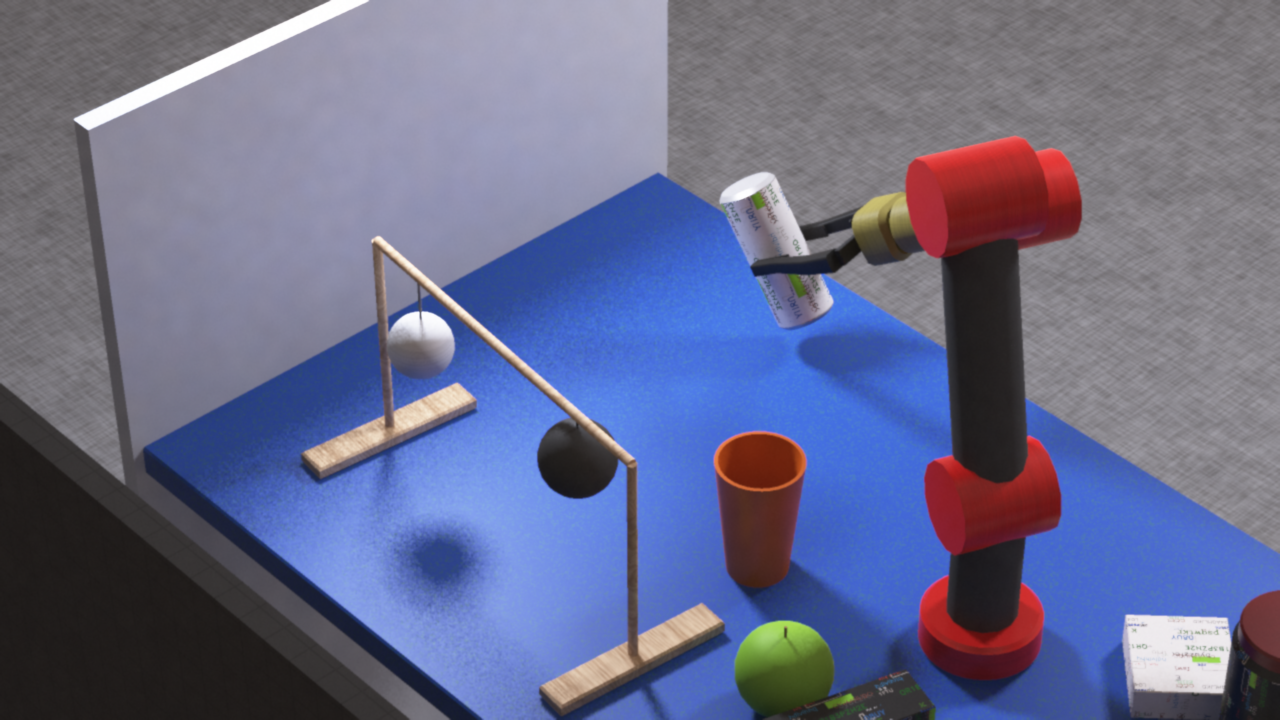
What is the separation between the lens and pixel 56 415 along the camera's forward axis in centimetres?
382.4

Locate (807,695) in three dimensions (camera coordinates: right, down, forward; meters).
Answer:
(0.127, 0.255, 2.327)

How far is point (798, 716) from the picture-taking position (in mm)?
2315

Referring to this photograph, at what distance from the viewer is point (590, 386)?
268.8cm

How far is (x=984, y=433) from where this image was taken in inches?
90.09

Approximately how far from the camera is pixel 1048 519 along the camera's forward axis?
232.3 cm

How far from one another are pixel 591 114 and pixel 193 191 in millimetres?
457

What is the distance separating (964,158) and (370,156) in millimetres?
642

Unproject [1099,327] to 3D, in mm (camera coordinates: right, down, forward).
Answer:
(594, -42, 3958)

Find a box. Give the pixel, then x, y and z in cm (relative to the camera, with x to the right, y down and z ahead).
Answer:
(1175, 666), at (41.4, 23.7, 236.9)

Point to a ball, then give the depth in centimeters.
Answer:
(575, 460), 232.7 centimeters

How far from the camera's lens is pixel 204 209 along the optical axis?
254.3 centimetres

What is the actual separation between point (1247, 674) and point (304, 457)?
0.828 metres

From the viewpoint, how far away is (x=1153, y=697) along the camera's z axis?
2352mm

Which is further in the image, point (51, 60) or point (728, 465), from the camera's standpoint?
point (51, 60)

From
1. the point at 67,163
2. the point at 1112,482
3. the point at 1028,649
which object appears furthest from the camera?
the point at 67,163

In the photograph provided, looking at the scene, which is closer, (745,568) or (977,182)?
(977,182)

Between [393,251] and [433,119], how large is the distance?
9.20 inches

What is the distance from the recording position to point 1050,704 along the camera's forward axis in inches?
93.63
